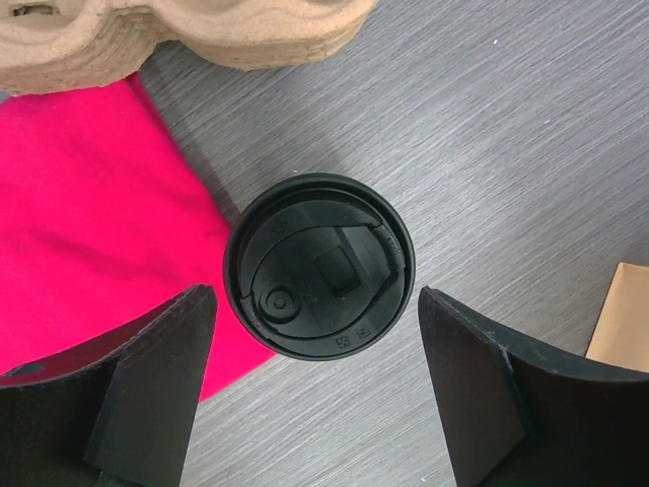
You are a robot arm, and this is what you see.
[request] How far forward must the end effector still travel before its fingertips draw even with the black lid at pixel (318, 266)? (in centimeters)
[reply] Estimated 1.9 cm.
[request] Does the TCP fall short of the red cloth at pixel (81, 202) after 20 cm along its heading? Reply YES or NO.
[reply] NO
[request] Which way to the red cloth at pixel (81, 202) from the tool tip, left or right?
[reply] That's left.
